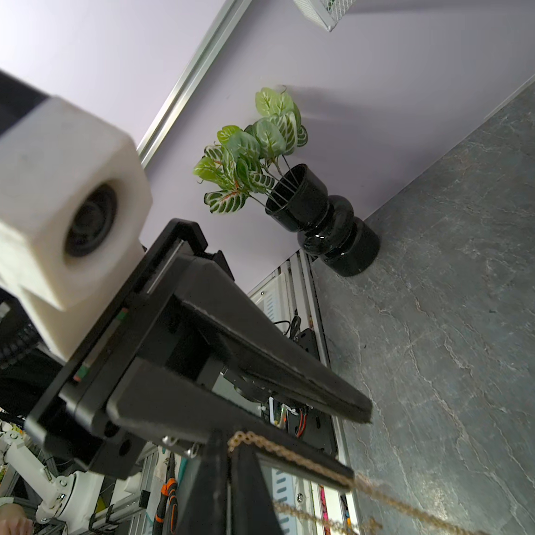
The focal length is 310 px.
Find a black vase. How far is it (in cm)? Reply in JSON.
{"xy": [336, 237], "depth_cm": 48.8}
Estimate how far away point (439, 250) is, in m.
0.43
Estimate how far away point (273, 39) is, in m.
0.47
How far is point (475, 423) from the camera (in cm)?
30.4
